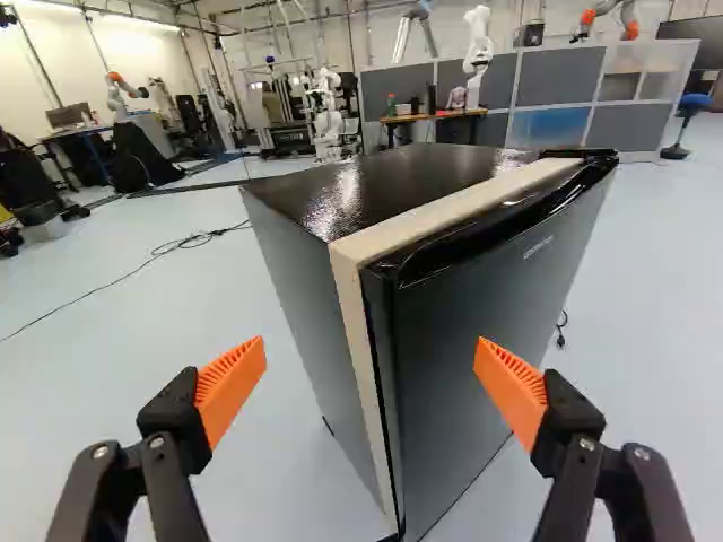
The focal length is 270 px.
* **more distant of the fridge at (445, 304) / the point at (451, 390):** point at (451, 390)
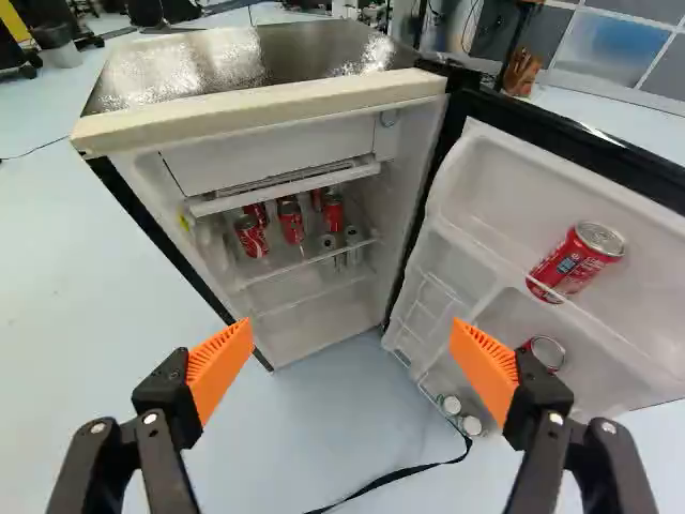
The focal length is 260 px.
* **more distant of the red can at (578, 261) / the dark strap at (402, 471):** dark strap
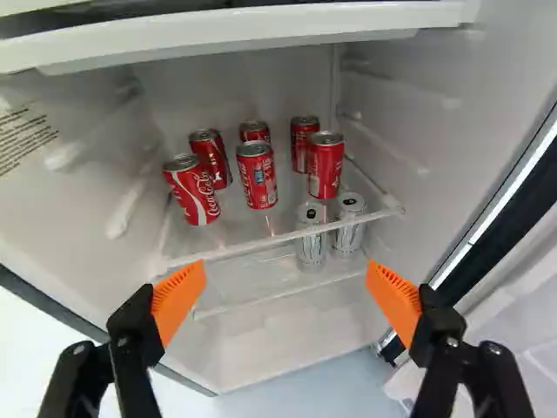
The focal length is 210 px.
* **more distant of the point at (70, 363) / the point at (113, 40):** point at (113, 40)
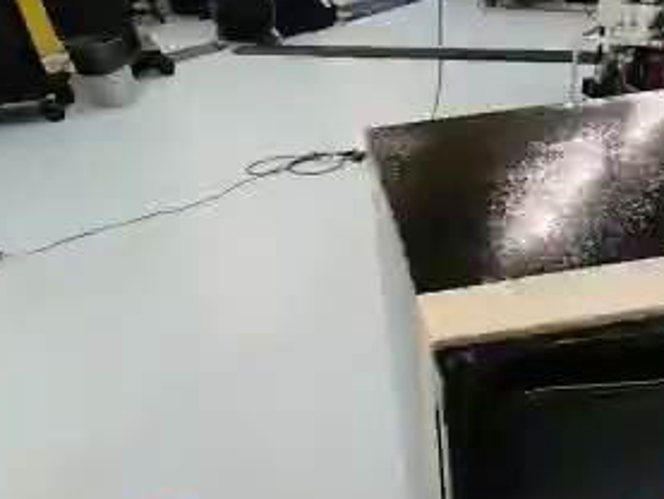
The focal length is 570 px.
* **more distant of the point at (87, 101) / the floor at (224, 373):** point at (87, 101)
